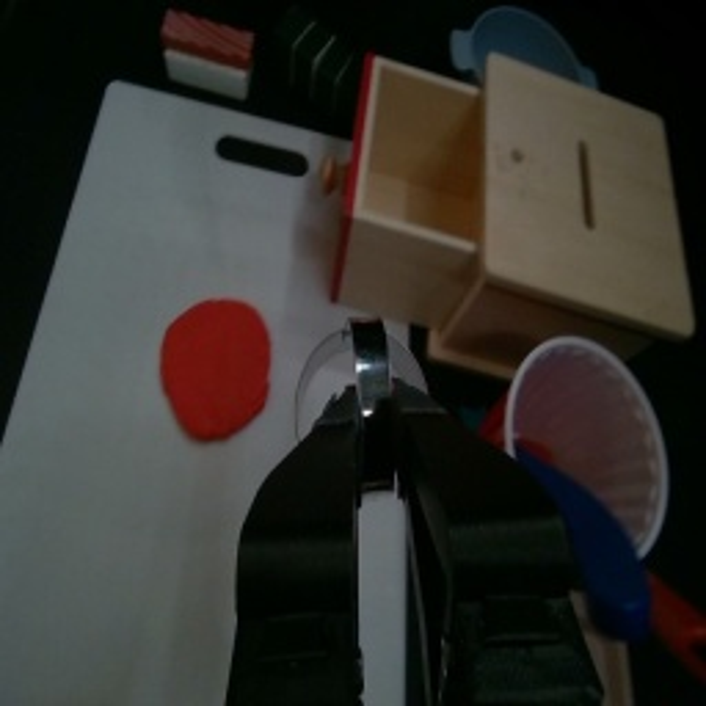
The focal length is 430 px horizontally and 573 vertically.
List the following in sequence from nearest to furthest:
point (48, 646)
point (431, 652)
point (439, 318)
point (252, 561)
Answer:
point (252, 561)
point (431, 652)
point (48, 646)
point (439, 318)

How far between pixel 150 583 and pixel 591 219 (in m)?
0.346

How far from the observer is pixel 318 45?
404 millimetres

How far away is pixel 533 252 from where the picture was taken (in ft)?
0.906

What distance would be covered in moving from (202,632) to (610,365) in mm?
279

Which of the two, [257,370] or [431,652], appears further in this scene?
[257,370]

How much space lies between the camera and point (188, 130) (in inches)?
15.28

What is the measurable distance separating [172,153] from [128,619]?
0.280m

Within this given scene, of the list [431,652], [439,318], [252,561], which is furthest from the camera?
[439,318]

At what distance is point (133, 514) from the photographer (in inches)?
11.08

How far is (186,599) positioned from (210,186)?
0.248 m

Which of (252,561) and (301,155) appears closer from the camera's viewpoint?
(252,561)

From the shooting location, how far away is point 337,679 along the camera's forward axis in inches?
2.54

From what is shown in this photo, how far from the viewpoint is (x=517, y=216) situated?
28.4 centimetres

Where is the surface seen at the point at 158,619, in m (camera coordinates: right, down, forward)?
(-0.119, 0.123, 0.265)

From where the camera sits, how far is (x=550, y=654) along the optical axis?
6.6 centimetres

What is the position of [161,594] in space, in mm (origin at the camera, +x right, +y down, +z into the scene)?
(-119, 113, 269)

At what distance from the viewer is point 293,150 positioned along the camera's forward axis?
40.2 centimetres

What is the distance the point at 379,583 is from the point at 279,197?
0.252 m

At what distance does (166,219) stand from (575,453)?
13.44 inches

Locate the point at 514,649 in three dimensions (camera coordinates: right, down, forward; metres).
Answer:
(0.025, 0.034, 0.066)

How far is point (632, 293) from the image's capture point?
0.280 m

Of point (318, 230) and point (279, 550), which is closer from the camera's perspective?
point (279, 550)
